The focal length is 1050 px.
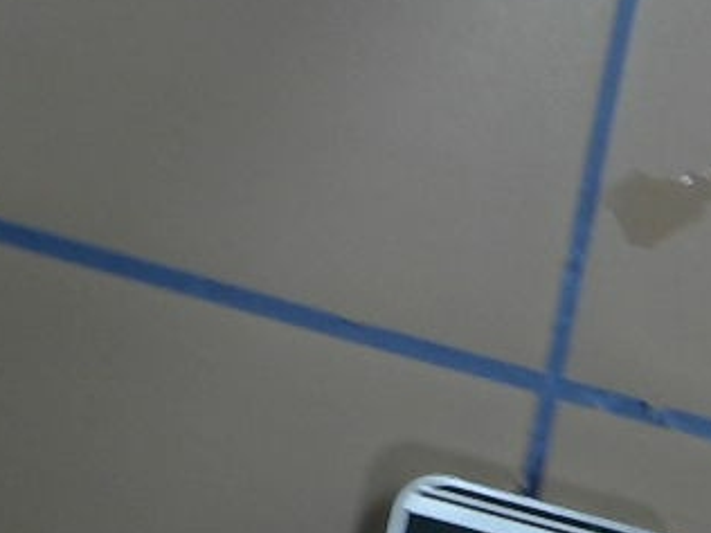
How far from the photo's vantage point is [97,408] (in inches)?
16.95

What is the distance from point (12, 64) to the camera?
42.3cm

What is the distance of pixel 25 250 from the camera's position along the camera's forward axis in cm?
42.3

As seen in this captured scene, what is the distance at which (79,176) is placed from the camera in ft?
1.412

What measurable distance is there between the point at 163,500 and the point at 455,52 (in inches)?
9.22

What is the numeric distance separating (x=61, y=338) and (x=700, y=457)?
0.297m

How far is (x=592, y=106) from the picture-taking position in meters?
0.492

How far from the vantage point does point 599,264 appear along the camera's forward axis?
0.492 meters

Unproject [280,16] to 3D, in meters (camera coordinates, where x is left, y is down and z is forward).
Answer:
(0.033, -0.109, 0.453)

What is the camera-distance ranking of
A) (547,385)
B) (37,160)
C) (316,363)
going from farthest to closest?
(547,385) → (316,363) → (37,160)

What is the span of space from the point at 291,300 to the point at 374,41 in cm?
12.1

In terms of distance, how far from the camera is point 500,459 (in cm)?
47.9

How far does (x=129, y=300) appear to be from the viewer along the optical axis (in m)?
0.434

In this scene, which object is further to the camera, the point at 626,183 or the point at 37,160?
the point at 626,183

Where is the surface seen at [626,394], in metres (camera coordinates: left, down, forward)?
(-0.123, 0.058, 0.496)

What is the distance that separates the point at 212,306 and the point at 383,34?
14.3cm

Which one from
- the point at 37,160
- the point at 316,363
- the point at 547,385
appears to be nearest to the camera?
the point at 37,160

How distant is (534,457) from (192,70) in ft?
0.754

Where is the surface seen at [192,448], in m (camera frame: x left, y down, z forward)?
(0.069, 0.077, 0.440)

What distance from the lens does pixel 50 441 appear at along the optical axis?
425mm

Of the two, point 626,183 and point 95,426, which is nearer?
point 95,426

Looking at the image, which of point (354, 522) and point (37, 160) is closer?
point (37, 160)

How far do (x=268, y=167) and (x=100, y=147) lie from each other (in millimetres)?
73
